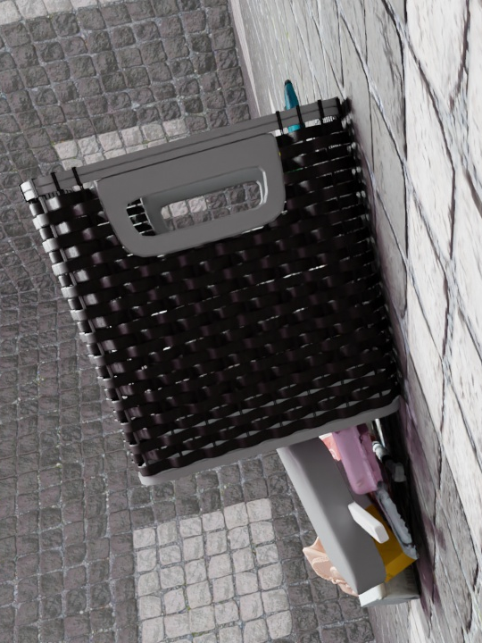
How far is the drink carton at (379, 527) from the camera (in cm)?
84.4
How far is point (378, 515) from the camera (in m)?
0.902
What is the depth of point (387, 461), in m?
0.849
